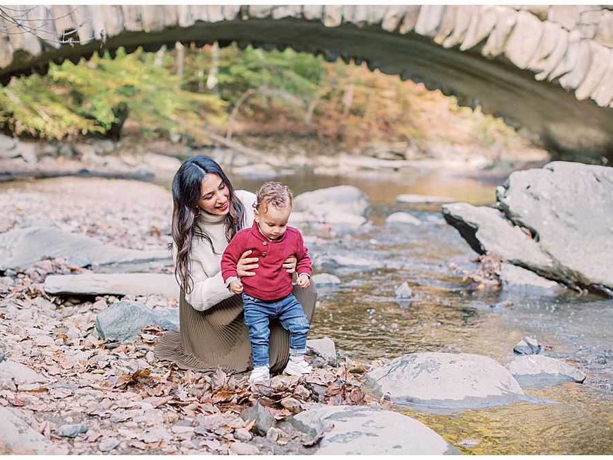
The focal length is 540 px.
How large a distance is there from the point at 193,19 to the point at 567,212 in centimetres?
596

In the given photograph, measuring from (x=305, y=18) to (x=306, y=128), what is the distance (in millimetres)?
15815

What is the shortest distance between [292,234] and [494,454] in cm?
132

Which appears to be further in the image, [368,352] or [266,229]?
[368,352]

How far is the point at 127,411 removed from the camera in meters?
2.31

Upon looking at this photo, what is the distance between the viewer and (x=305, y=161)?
72.4 ft

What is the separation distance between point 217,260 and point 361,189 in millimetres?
11920

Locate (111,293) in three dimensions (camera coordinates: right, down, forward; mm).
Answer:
(-1485, 480, 4121)

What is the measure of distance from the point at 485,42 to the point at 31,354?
29.5 feet

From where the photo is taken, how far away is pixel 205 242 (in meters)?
2.82

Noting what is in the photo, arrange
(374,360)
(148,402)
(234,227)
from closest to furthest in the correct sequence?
1. (148,402)
2. (234,227)
3. (374,360)

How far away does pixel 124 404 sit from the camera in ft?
7.82

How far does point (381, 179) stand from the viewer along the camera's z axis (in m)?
18.1

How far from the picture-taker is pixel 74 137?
1518cm

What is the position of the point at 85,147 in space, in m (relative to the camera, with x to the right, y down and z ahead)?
(-6.20, -2.33, 15.21)

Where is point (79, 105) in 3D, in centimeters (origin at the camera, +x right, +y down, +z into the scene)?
(-595, -327, 1420)

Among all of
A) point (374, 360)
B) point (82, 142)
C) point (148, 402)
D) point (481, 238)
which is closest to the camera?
point (148, 402)

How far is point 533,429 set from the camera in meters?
2.50

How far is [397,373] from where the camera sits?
2.97 meters

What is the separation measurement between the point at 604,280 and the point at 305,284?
4007 mm

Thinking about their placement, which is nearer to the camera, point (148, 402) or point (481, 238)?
point (148, 402)

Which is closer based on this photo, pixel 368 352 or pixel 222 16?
pixel 368 352

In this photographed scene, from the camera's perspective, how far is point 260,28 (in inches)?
384
